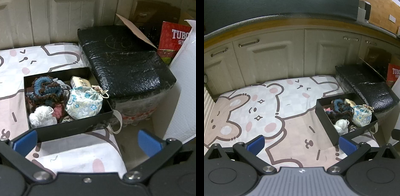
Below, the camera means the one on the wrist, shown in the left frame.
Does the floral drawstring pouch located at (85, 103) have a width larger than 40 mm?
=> Yes
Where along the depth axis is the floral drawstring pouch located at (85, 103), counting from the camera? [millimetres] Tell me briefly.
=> That's 366 mm.
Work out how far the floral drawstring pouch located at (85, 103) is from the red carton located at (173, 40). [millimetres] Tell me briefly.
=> They're about 424 mm apart.
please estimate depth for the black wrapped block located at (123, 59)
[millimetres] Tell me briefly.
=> The black wrapped block located at (123, 59) sits about 475 mm away.
